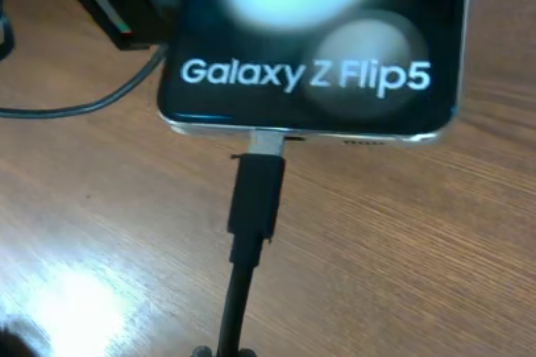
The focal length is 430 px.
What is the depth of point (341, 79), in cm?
9.8
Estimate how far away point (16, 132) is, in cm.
50.1
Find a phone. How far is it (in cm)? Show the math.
Pixel: (315, 57)
Opposite edges: (166, 60), (461, 60)
Size in the image = 461 - 166 = 295 px
True size ≈ 7.0 cm
Depth = focal length × true size / size in the image = 430 × 7.0 / 295 = 10.2 cm
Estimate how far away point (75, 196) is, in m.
0.42
